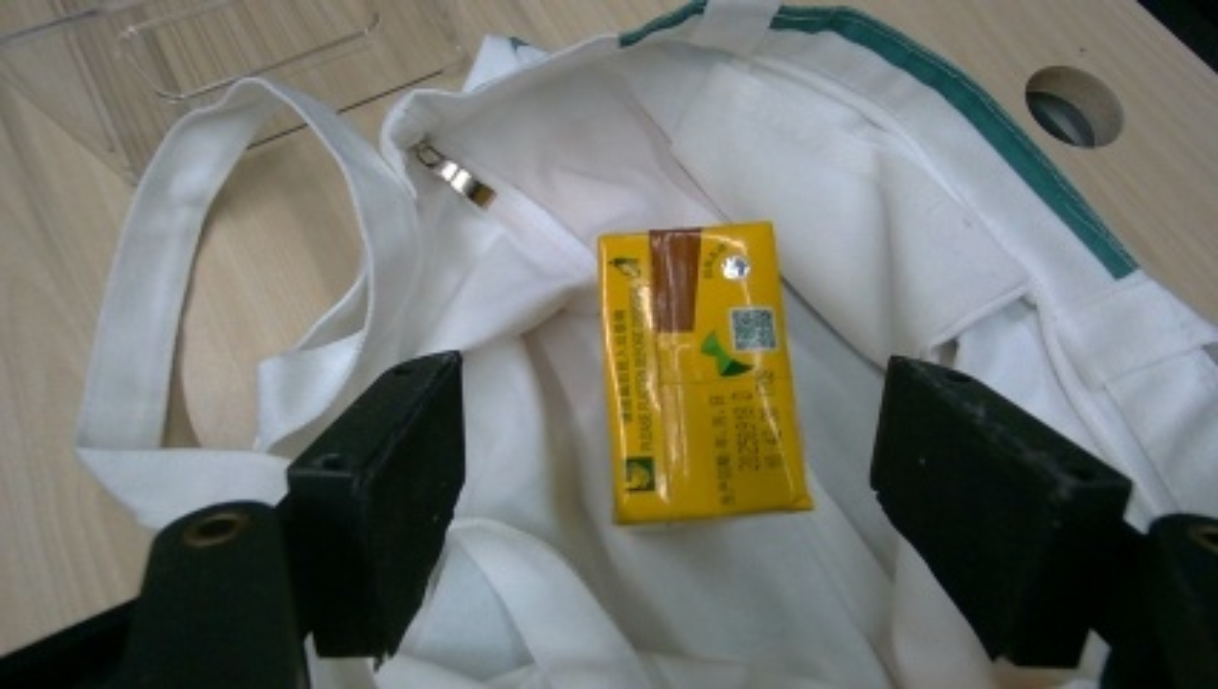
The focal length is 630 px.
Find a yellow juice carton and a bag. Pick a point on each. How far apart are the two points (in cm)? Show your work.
Yellow juice carton: pixel (699, 386), depth ≈ 12.9 cm
Bag: pixel (759, 110), depth ≈ 23.2 cm
Difference across the image ≈ 10.3 cm
Depth difference = 23.2 - 12.9 = 10.3 cm
Total distance = √(difference across the image² + depth difference²) = √(10.3² + 10.3²) = 14.6 cm
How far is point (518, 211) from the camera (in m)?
0.234
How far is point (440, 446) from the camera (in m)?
0.088
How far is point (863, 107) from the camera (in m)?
0.232
